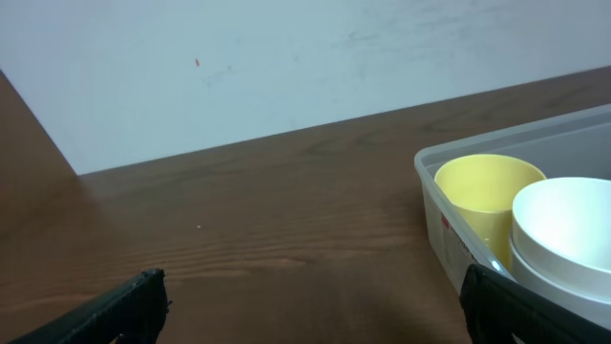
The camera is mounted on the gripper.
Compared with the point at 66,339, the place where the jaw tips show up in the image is higher.
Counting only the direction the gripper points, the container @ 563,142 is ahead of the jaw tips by 0.186 m.
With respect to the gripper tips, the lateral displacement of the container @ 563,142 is 0.227 m to the right.
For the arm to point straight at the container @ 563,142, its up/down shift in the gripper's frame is 0.024 m down.
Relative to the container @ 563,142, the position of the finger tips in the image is lower.
